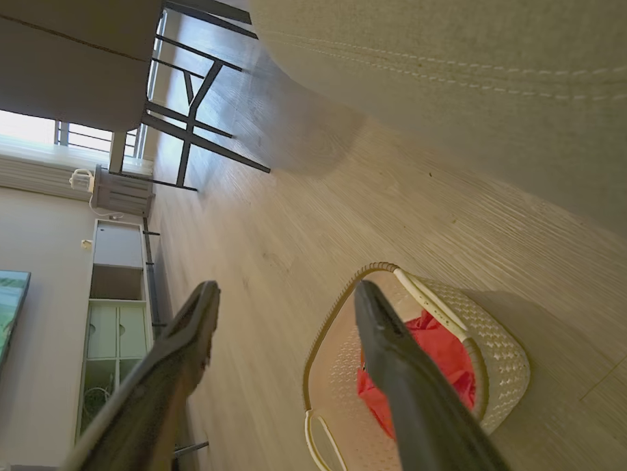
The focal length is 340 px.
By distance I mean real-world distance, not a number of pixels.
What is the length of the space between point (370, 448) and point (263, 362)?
55.2 centimetres

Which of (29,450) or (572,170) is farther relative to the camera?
(29,450)

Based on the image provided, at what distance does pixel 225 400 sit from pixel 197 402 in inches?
14.45

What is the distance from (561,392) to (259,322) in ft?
2.655

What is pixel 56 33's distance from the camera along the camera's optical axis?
668mm

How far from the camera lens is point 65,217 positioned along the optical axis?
3035 millimetres

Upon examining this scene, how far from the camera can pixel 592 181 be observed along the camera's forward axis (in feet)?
0.550

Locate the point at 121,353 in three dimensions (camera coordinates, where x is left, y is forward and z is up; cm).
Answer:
(101.9, 169.3, -62.8)

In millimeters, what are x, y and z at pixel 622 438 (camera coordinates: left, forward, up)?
(-305, 342, -200)

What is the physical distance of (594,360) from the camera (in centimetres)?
37.1

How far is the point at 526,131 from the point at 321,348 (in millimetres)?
443

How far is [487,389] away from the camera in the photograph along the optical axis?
1.007ft

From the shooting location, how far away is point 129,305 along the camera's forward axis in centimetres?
197.9

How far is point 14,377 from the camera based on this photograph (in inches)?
68.78

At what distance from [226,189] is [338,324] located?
110.6 cm

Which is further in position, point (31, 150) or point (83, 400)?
point (31, 150)

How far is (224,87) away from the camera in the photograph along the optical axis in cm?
169.3

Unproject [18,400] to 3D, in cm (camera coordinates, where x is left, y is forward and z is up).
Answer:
(161.4, 166.4, -91.2)

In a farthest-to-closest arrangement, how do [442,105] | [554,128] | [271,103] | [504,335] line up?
[271,103], [504,335], [442,105], [554,128]

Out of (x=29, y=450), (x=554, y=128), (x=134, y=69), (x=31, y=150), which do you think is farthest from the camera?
(x=31, y=150)

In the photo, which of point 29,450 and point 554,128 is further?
point 29,450

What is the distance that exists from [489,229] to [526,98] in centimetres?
36.5

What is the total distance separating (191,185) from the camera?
6.685ft
